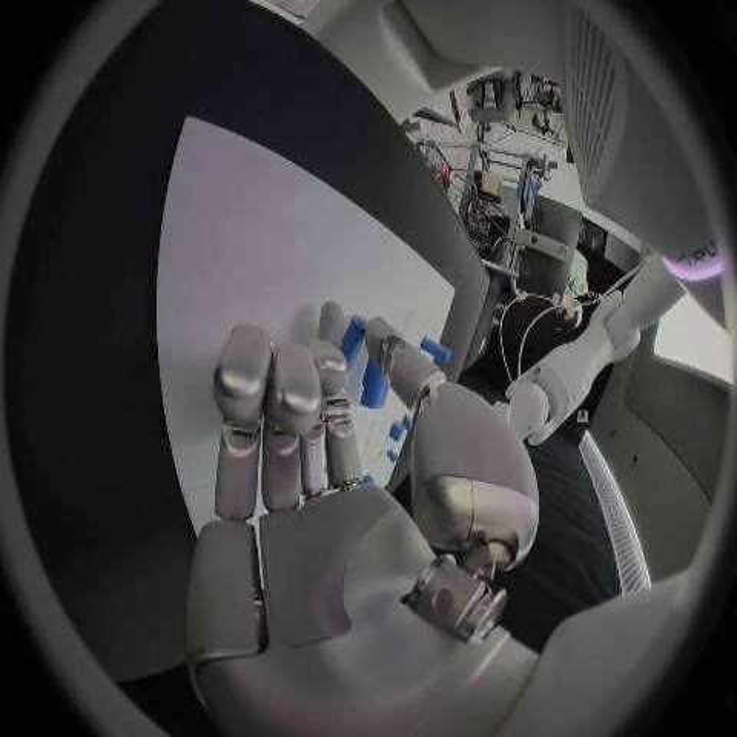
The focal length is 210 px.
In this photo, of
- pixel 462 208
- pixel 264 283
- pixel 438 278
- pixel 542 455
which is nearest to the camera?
pixel 264 283

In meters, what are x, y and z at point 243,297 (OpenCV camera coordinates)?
(-0.065, -0.031, 0.099)

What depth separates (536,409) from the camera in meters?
0.294

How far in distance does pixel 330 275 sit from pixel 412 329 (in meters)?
0.132

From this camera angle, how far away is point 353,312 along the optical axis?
0.533 feet

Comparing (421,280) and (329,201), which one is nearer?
(329,201)

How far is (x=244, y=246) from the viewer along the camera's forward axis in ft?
0.295

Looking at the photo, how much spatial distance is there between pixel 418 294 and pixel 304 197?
0.515 feet

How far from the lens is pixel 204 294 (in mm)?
83

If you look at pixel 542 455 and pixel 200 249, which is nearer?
pixel 200 249

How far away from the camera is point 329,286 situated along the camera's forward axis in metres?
0.138

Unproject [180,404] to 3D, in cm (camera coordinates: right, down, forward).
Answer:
(-10.3, 1.7, 8.8)

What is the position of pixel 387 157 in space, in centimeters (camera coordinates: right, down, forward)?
(1.9, -13.3, 13.1)

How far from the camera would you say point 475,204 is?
1.031m

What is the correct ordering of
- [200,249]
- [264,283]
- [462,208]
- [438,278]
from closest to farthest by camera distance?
[200,249], [264,283], [438,278], [462,208]

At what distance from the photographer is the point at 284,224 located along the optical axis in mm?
101

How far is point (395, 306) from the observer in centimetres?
20.0

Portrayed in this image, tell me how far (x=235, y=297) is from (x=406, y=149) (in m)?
0.167

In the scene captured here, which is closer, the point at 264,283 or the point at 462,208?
the point at 264,283

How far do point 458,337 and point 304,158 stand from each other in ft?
1.376

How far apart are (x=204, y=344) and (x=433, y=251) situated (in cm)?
24.0

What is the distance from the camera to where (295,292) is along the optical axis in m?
0.121

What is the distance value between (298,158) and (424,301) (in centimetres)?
19.0
